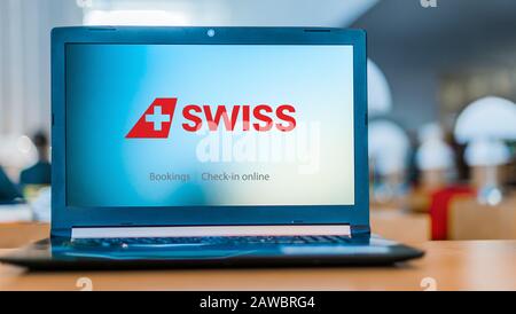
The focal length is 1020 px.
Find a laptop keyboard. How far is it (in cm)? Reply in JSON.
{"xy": [211, 241], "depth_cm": 116.2}
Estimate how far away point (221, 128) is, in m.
1.24
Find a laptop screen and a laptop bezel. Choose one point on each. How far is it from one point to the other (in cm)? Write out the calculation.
Laptop screen: pixel (210, 126), depth ≈ 124.2 cm
Laptop bezel: pixel (205, 212), depth ≈ 123.5 cm
Gap in the image plane ≈ 10.4 cm
Depth gap = 124.2 - 123.5 = 0.7 cm
Distance = √(gap in the image plane² + depth gap²) = √(10.4² + 0.7²) = 10.4 cm
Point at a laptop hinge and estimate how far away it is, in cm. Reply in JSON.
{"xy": [211, 232], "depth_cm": 123.5}
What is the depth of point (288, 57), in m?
1.27
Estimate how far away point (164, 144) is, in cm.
123.6
